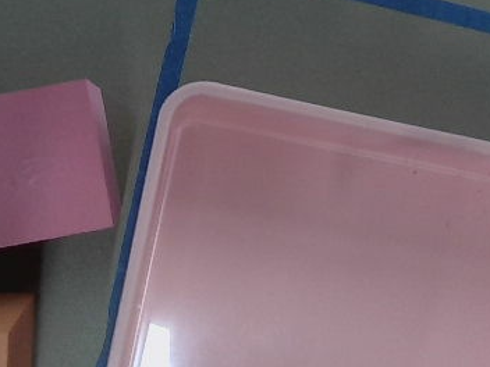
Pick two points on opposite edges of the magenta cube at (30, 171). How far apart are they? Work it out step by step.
Actual span ≈ 5.6 cm
Endpoints: (16, 92), (42, 239)
Span in pixels = √((42 − 16)² + (239 − 92)²) = 149 px
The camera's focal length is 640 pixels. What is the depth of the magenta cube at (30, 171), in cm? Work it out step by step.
Depth = focal length × actual span ÷ span in pixels = 640 × 5.6 ÷ 149 = 24.1 cm
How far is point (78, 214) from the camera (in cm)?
24.5
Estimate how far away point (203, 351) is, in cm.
31.6
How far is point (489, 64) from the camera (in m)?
0.315
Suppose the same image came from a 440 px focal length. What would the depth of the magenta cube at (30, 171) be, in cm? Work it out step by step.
Depth = focal length × actual span ÷ span in pixels = 440 × 5.6 ÷ 149 = 16.5 cm
